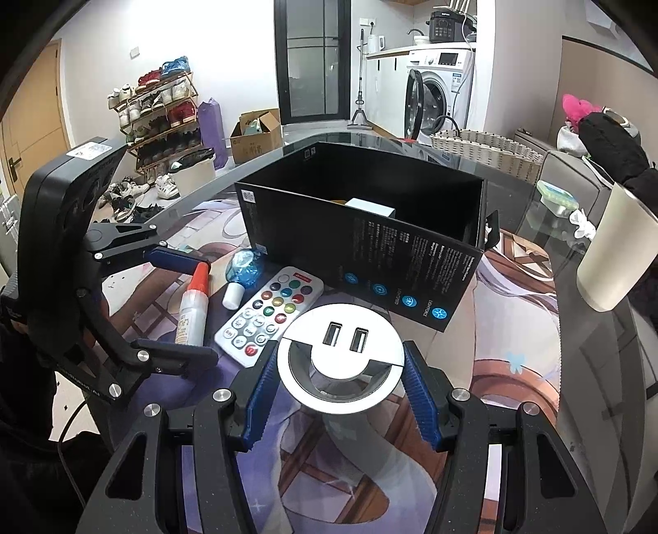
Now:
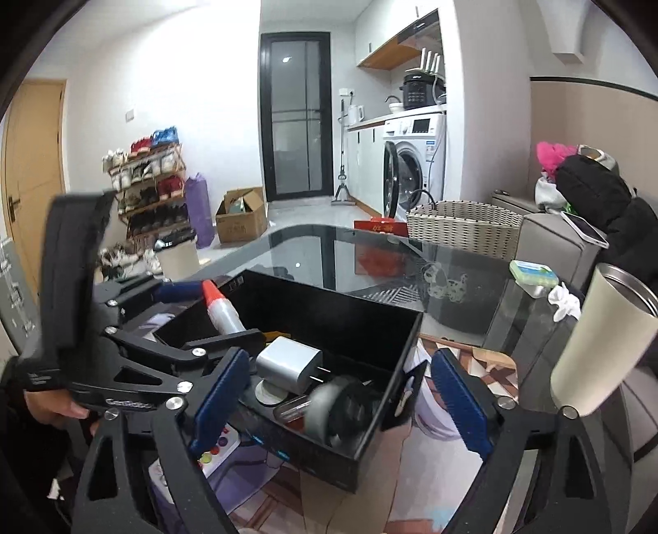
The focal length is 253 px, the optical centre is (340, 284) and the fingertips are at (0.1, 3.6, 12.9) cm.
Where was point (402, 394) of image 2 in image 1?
[481, 231]
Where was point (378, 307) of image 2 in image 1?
[443, 175]
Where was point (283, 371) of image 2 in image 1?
[372, 213]
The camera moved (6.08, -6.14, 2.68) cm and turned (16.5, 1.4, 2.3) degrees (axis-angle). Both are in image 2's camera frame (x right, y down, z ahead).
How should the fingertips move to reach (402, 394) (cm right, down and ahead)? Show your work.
Match in image 1: (481, 231)
Lens distortion: too large to triangulate
Depth ≈ 14.2 cm
Right of the camera ≈ 3.8 cm
Down from the camera ≈ 6.8 cm
From the fingertips = (right, down, depth) - fingertips = (3.8, 6.8, 14.2) - (0.1, 3.6, 12.9) = (3.7, 3.2, 1.3) cm
Between the fingers? no
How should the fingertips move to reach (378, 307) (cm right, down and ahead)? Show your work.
Match in image 1: (443, 175)
Lens distortion: too large to triangulate
Depth ≈ 18.9 cm
Right of the camera = (x - centre x) · depth / focal length = (378 - 340) · 18.9 / 253 = 2.8 cm
Down from the camera = (y - centre y) · depth / focal length = (307 - 284) · 18.9 / 253 = 1.7 cm
From the fingertips = (right, down, depth) - fingertips = (2.8, 1.7, 18.9) - (0.1, 3.6, 12.9) = (2.7, -1.9, 6.0) cm
Between the fingers? no
